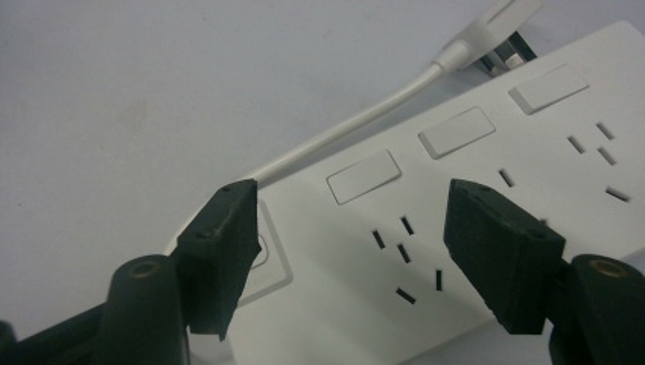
The camera is separated from the rocker switches at (458,133) by 14 centimeters.
Of the spot at pixel (98,224) and the spot at pixel (482,133), the one sitting further away is the spot at pixel (98,224).
The distance between the camera and the white power strip at (478,165) comes out to 14 centimeters.
The depth of the plug at (493,25) is 15 centimeters.
Seen from the camera, the spot at pixel (158,81) lies at a depth of 21 centimeters.
The spot at pixel (644,126) is at a depth of 13 centimeters.
A string stretched from the plug at (493,25) to the rocker switches at (458,133) would measure 5 centimeters.
